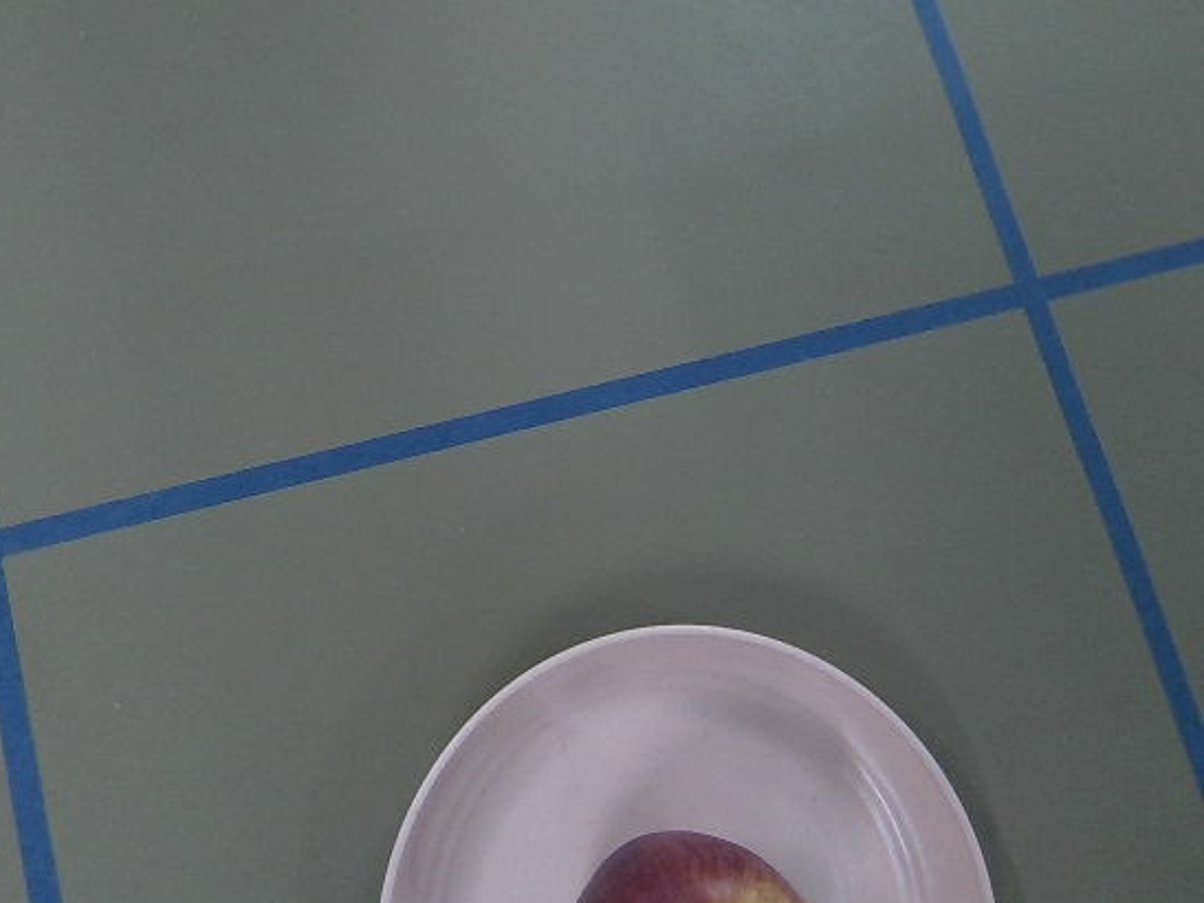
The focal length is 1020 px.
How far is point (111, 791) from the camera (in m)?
0.347
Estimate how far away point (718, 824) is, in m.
0.355
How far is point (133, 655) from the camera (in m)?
0.355
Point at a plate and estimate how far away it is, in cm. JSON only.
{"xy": [716, 732], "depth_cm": 35.9}
